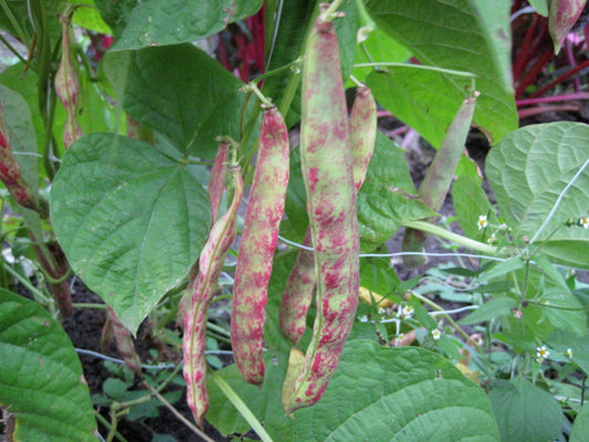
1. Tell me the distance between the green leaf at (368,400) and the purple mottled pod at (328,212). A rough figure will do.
115 mm
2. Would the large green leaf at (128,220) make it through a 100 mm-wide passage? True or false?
true
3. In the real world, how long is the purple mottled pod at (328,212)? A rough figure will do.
135 mm
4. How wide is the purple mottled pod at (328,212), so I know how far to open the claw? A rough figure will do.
16 mm
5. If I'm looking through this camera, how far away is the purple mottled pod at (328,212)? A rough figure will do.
277 mm
